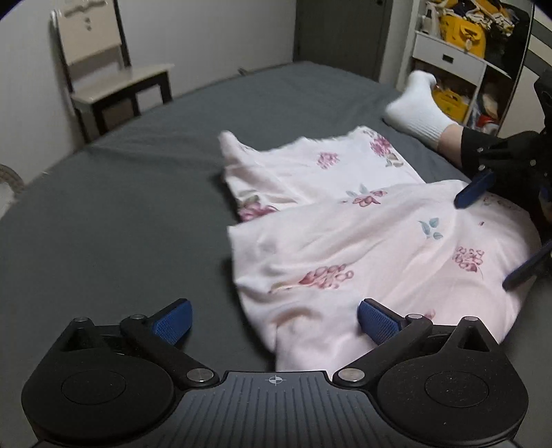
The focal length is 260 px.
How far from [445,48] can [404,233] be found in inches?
68.47

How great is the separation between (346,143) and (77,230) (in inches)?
10.82

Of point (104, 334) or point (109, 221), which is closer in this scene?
point (104, 334)

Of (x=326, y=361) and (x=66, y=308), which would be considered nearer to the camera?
(x=326, y=361)

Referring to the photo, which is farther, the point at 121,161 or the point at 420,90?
the point at 420,90

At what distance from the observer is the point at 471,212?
0.18 m

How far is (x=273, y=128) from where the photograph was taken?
11.31 inches

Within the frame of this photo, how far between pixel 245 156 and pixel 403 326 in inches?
6.34

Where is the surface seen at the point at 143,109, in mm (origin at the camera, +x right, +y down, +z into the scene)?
(-818, -798, 1284)

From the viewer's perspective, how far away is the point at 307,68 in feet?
1.74

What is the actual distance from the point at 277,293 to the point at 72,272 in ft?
0.52

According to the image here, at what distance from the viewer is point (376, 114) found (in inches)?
14.08

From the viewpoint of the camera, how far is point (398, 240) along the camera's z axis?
0.15 metres

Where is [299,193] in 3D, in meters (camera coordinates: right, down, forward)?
(0.017, -0.034, 0.190)

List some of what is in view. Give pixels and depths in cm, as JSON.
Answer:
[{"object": "white sock", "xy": [417, 107], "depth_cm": 33.6}, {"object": "wooden chair", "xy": [110, 79], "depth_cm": 77.4}, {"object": "grey bed sheet", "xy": [131, 192], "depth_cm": 20.7}]

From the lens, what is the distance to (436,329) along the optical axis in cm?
8.4

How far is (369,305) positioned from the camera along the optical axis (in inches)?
4.44

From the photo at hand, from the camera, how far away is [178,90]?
140.2 centimetres
